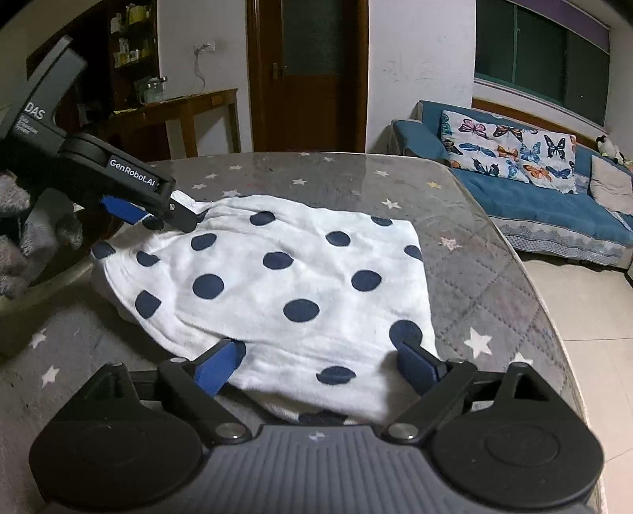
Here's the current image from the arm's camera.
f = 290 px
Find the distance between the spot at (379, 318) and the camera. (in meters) 0.155 meters.
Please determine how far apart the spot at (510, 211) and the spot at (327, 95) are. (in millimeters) 1632 millimeters.
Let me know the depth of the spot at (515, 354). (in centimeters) 15.0 centimeters.
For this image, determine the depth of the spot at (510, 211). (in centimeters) 123.1 centimeters.
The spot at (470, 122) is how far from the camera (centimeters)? 156.8 centimeters.
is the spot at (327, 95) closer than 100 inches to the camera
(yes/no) Yes.
